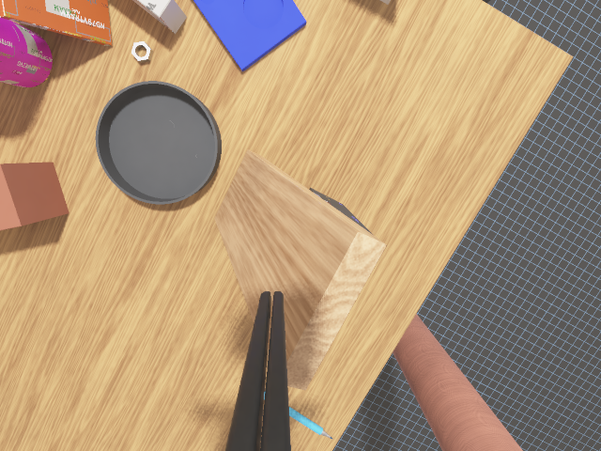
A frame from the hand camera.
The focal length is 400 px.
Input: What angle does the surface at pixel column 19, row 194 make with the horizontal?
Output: 90°.
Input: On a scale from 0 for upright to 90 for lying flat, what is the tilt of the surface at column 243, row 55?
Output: 90°.
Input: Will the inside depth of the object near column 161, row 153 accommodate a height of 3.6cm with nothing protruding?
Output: Nope.
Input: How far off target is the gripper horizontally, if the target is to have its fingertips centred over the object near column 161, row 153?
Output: 13.1cm.
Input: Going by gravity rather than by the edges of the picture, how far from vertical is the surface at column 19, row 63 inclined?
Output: 0°.
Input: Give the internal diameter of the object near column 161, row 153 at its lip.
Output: 10.8cm.
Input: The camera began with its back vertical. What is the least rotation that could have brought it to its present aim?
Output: 80°.
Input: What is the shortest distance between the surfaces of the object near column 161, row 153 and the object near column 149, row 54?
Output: 2.3cm.
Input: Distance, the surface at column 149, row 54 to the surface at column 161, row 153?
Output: 9.2cm.
